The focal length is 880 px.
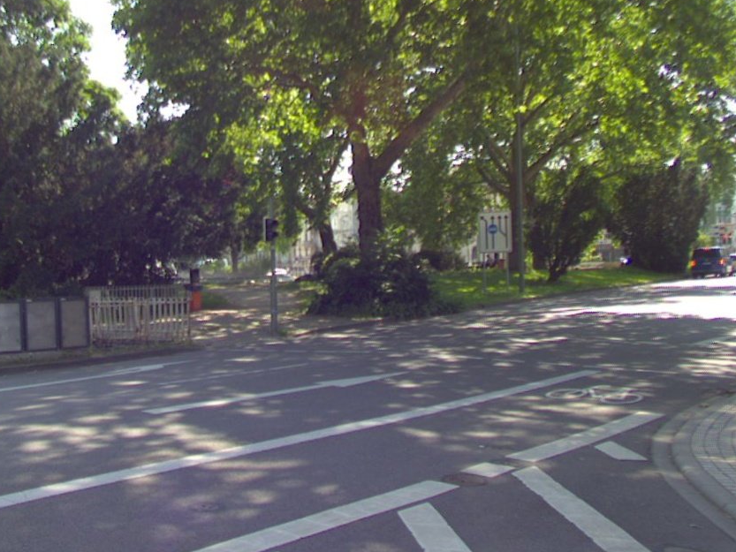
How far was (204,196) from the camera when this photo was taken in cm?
3012

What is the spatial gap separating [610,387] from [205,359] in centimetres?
712

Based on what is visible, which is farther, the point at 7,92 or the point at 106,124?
the point at 106,124

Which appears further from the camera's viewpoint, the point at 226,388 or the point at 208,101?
the point at 208,101

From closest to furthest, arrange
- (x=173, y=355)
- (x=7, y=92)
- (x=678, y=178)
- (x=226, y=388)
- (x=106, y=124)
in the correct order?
(x=226, y=388) < (x=173, y=355) < (x=7, y=92) < (x=106, y=124) < (x=678, y=178)

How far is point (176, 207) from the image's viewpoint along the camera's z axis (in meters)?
28.3

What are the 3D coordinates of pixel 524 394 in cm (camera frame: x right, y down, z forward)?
(172, 132, 1077)

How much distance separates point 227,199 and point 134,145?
14.6ft

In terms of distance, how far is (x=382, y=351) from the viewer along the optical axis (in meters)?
15.6

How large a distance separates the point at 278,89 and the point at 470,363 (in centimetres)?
1974

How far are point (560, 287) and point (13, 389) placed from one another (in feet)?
117

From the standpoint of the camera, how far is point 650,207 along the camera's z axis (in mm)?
64732

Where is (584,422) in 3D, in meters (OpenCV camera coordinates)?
(1.98, 1.35, 9.01)

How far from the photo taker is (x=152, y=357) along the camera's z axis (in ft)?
54.5

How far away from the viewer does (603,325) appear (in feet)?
67.8

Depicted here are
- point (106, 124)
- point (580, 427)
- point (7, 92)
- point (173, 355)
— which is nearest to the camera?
point (580, 427)

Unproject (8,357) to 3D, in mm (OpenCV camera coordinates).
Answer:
(-6507, 1454, 15183)

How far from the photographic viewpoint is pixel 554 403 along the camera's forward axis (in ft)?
33.0

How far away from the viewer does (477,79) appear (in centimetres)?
2740

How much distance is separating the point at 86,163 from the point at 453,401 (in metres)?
20.9

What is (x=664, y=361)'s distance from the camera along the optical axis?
14.1 metres

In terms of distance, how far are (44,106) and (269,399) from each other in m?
18.0

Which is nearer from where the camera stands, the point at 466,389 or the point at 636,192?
the point at 466,389
